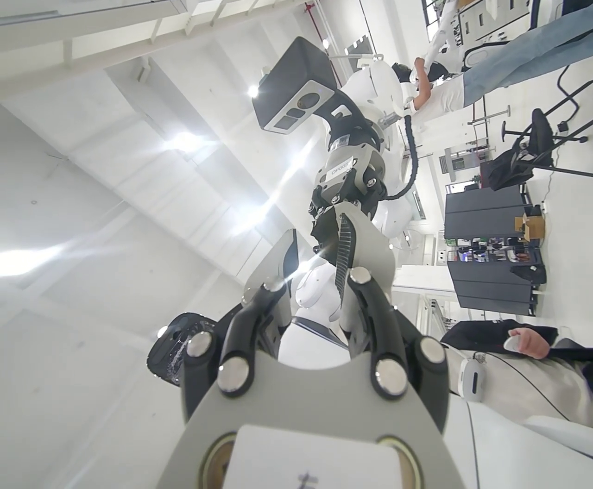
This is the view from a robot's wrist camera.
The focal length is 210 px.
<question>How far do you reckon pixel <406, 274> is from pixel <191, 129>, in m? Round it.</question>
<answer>~6.59 metres</answer>
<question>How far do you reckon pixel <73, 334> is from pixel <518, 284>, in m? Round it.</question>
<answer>~7.59 metres</answer>
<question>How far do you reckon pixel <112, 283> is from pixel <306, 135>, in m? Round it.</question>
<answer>~5.14 metres</answer>
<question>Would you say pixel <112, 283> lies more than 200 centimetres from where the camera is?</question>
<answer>Yes</answer>
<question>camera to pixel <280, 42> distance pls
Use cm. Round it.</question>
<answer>~521 centimetres</answer>
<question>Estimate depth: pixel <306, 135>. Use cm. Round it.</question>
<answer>~556 centimetres</answer>
